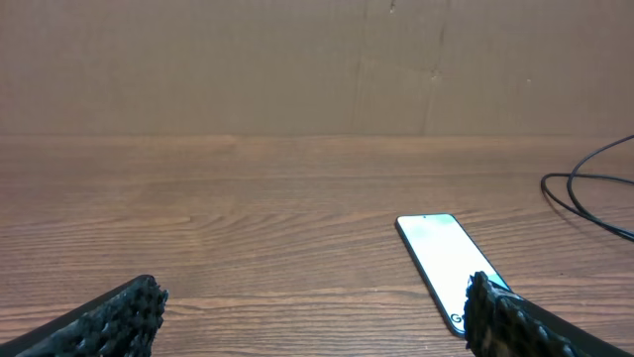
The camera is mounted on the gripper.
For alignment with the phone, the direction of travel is right.
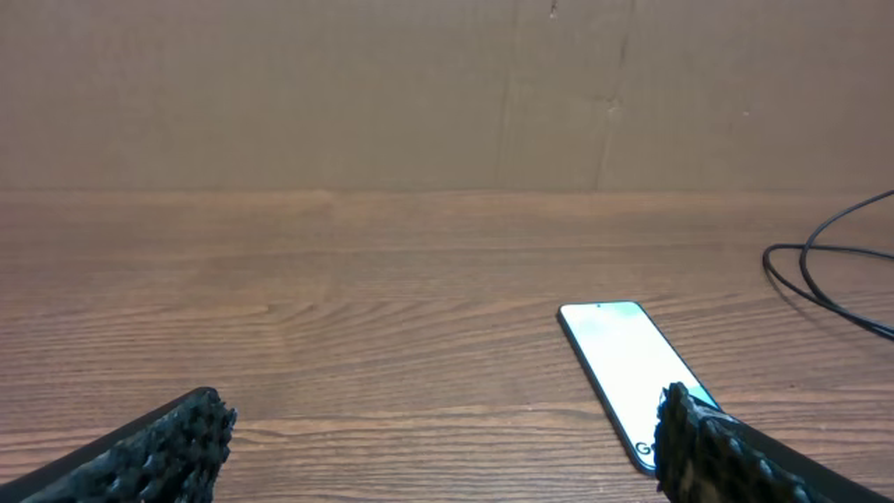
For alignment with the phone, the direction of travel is right.
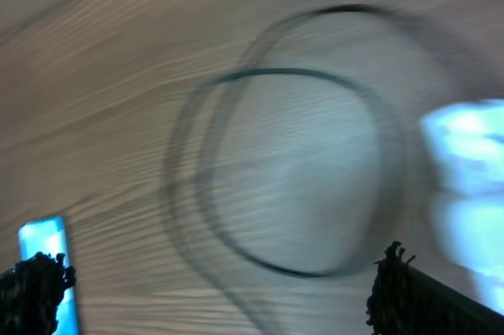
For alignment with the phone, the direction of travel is left.
